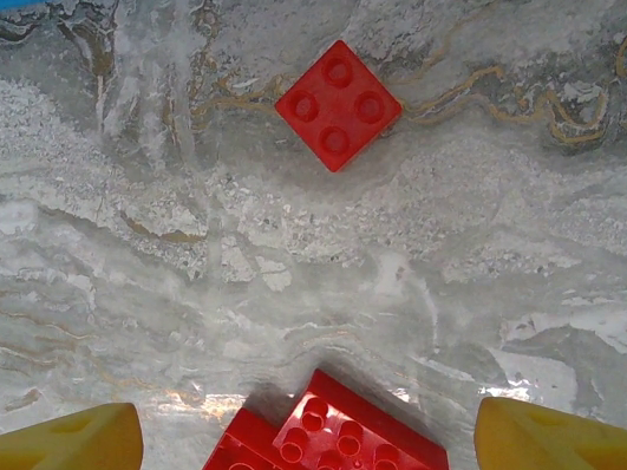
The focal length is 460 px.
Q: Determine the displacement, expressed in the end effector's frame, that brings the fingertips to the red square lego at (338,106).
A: right by 1.1 cm, up by 4.9 cm and forward by 8.9 cm
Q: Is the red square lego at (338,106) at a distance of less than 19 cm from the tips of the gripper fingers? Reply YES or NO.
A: YES
